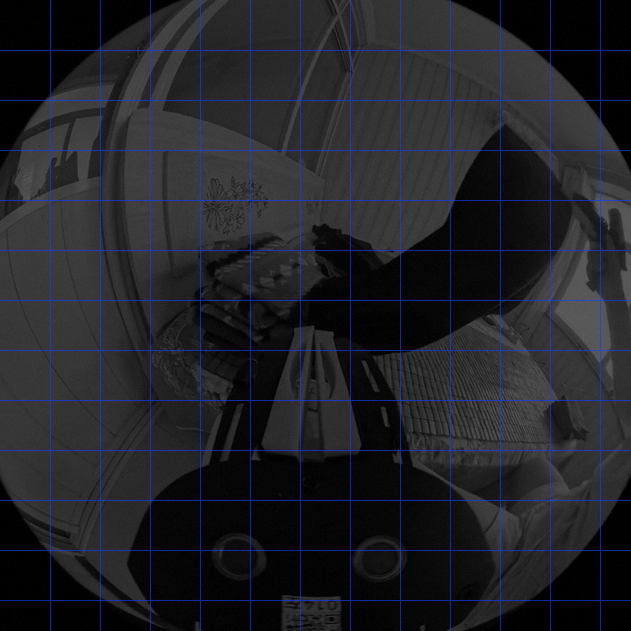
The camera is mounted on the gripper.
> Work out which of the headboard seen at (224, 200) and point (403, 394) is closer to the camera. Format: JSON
{"value": "point (403, 394)"}
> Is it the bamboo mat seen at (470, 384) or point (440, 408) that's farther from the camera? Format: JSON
{"value": "bamboo mat seen at (470, 384)"}
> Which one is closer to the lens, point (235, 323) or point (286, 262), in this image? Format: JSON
{"value": "point (235, 323)"}
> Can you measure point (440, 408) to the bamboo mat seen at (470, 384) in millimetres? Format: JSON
{"value_mm": 283}
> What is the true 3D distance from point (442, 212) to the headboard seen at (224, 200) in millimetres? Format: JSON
{"value_mm": 2208}
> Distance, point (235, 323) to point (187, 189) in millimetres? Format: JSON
{"value_mm": 434}
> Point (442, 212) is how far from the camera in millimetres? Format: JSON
{"value_mm": 1761}
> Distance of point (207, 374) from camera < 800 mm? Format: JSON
{"value": true}
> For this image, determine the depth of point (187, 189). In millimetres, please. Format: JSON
{"value_mm": 422}
